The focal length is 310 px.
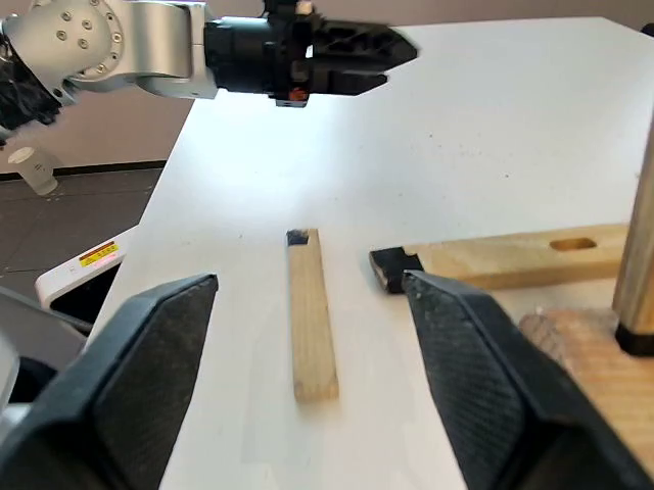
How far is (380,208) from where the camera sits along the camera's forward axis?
26.6 cm

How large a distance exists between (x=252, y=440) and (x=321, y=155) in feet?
0.877

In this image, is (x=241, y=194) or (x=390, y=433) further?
(x=241, y=194)

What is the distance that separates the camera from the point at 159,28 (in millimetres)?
211

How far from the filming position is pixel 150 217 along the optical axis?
0.915 ft

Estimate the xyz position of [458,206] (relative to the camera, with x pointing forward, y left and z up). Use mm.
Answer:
(259, -117, 47)

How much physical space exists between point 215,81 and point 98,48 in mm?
76

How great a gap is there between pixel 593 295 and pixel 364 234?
0.496ft

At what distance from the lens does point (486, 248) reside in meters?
0.203

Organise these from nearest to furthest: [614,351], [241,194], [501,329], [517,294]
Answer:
[501,329]
[614,351]
[517,294]
[241,194]

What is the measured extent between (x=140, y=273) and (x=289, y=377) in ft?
0.474

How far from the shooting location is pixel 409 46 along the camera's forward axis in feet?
0.749

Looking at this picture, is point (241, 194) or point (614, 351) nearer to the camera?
point (614, 351)

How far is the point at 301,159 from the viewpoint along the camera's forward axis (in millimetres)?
325

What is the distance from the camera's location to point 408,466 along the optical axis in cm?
14.7

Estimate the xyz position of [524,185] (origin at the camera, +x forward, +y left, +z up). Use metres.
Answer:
(0.270, -0.179, 0.067)

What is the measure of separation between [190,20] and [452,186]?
241 millimetres

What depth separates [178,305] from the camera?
0.075 meters

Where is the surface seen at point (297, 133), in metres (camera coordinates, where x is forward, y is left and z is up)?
(0.363, 0.024, 0.151)

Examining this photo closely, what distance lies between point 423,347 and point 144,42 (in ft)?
0.859

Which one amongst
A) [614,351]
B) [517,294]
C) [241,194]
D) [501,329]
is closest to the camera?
[501,329]

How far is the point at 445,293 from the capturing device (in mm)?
75

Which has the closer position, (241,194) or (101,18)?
(101,18)
